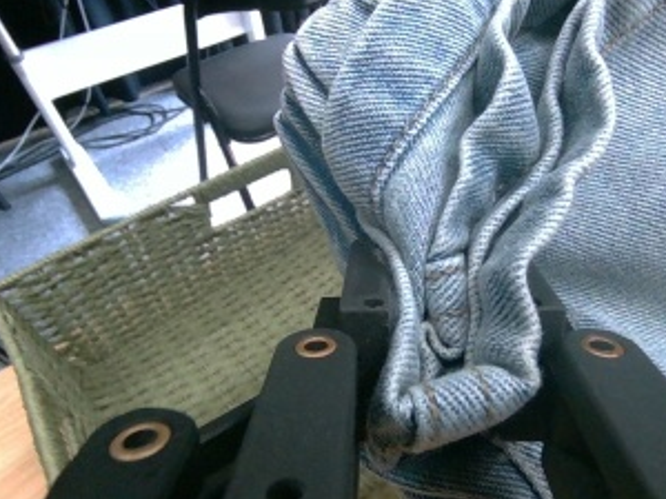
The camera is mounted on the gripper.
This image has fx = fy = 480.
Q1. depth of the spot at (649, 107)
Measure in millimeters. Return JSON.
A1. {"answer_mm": 98}

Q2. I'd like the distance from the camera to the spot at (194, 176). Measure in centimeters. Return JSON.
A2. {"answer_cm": 168.6}

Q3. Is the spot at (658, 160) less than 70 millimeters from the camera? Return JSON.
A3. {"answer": false}

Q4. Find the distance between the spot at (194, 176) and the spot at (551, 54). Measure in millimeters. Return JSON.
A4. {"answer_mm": 1681}

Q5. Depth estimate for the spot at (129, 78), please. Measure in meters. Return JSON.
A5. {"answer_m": 2.007}

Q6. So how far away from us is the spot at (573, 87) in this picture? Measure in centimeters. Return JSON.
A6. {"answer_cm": 9.3}

